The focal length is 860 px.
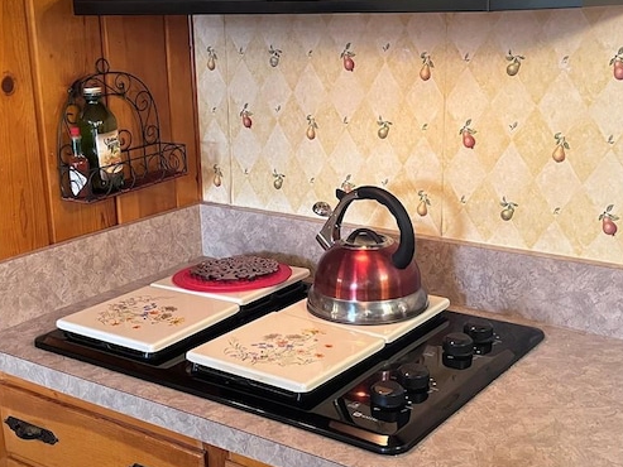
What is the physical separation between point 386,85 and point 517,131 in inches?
11.0

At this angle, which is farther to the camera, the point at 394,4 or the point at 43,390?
the point at 43,390

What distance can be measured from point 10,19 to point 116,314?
569 millimetres

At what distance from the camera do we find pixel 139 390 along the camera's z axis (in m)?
1.35

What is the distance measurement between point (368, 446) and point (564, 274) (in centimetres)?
58

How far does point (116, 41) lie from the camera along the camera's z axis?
5.78ft

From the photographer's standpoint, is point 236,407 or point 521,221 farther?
point 521,221

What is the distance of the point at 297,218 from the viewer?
6.06ft

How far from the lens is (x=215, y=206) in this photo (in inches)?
77.7

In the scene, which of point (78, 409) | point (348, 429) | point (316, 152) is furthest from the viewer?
point (316, 152)

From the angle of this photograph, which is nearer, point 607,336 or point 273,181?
point 607,336

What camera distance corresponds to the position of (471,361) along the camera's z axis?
1396 millimetres

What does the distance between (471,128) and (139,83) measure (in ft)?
2.34

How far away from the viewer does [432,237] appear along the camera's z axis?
5.52 ft

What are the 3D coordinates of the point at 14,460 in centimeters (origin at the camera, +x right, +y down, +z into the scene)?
(-57, 43, 161)

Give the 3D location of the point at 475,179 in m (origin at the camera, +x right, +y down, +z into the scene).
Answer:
(0.31, -0.10, 1.61)

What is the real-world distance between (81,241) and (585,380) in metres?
1.00

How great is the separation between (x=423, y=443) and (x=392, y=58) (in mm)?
789

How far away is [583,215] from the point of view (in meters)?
1.51

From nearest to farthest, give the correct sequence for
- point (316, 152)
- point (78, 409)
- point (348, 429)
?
1. point (348, 429)
2. point (78, 409)
3. point (316, 152)

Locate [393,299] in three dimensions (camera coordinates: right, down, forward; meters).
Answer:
(0.14, 0.12, 1.50)

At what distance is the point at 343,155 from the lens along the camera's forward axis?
5.81 ft

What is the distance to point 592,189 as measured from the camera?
1497mm
